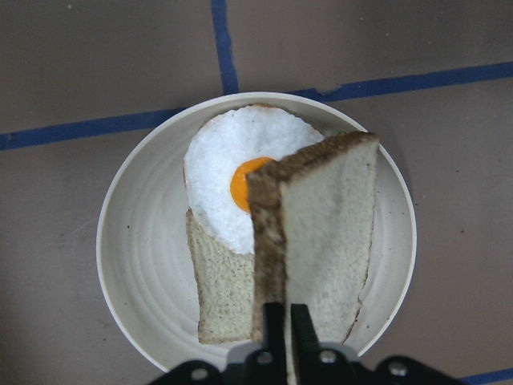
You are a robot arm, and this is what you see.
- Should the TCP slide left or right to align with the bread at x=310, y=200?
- Right
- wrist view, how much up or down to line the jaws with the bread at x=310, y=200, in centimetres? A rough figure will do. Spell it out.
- Up by five centimetres
